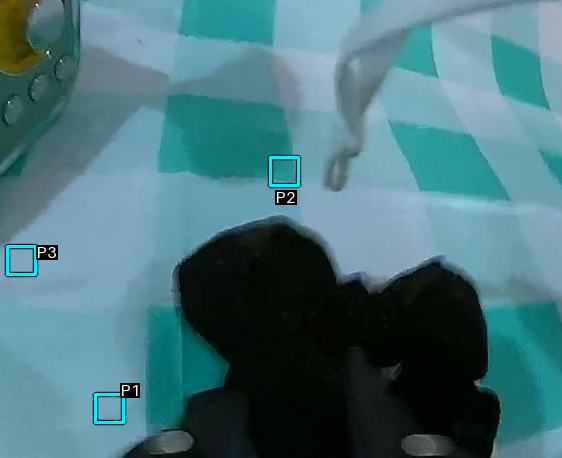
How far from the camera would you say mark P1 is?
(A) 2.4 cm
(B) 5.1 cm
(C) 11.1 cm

(C)

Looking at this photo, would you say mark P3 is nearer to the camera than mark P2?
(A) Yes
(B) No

(A)

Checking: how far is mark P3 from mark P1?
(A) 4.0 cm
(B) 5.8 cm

(B)

